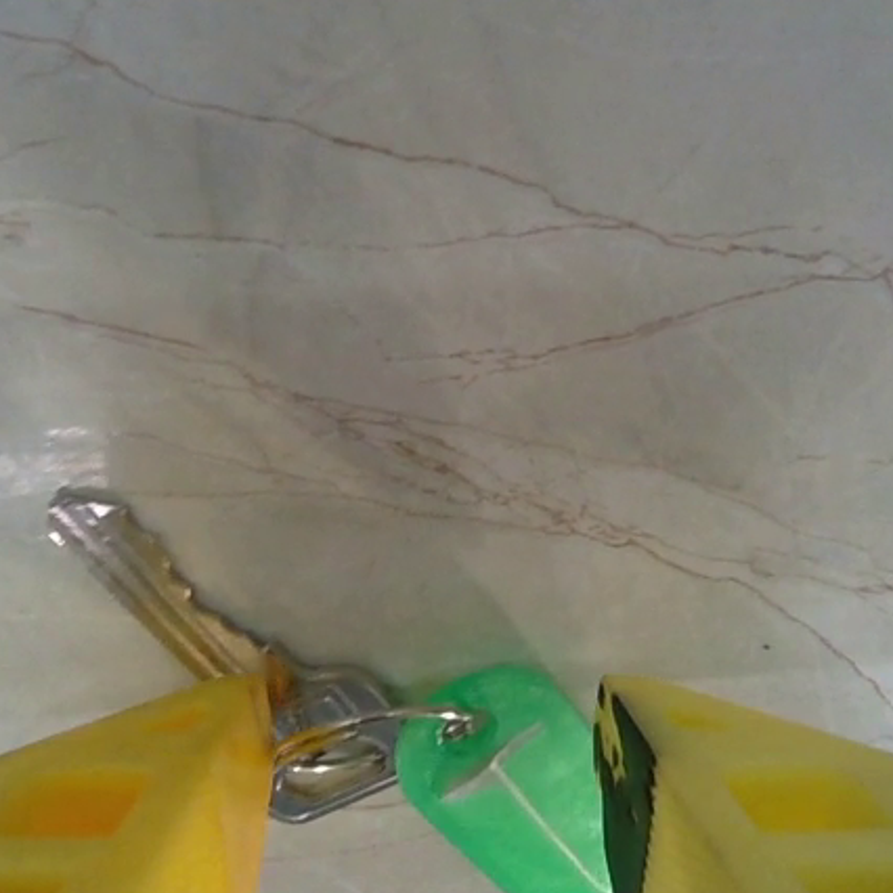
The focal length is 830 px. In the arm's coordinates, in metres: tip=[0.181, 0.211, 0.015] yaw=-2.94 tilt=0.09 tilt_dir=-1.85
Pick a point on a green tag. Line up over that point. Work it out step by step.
Green tag: pixel (508, 791)
Spot straight below the gripper: (428, 682)
Gap right in the picture ≈ 0.010 m
Gap up in the picture ≈ -0.016 m
Picture right, in the arm's axes = (cos(yaw), sin(yaw)) = (cos(-2.94), sin(-2.94)) = (-0.980, -0.200)
Picture up, in the arm's axes = (-sin(yaw), cos(yaw)) = (0.200, -0.980)
Move = gap right × picture right + gap up × picture up = 0.010 × (-0.980, -0.200) + (-0.016) × (0.200, -0.980) = (-0.013, 0.014) m
Target = tip + move = (0.181, 0.211) + (-0.013, 0.014) = (0.168, 0.225) m
Distance to move = √((-0.013)² + 0.014²) = 0.019 m
Already lined up (within 0.02 m)? 0.019 < 0.02, so yes
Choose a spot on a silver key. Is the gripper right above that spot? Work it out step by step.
Silver key: pixel (89, 520)
Spot straight below the gripper: (428, 682)
Gap right in the picture ≈ -0.036 m
Gap up in the picture ≈ 0.023 m
Picture right, in the arm's axes = (cos(yaw), sin(yaw)) = (cos(-2.94), sin(-2.94)) = (-0.980, -0.200)
Picture up, in the arm's axes = (-sin(yaw), cos(yaw)) = (0.200, -0.980)
Move = gap right × picture right + gap up × picture up = -0.036 × (-0.980, -0.200) + 0.023 × (0.200, -0.980) = (0.040, -0.015) m
Target = tip + move = (0.181, 0.211) + (0.040, -0.015) = (0.221, 0.196) m
Distance to move = √(0.040² + (-0.015)²) = 0.043 m
Lined up (within 0.02 m)? 0.043 ≥ 0.02, so no
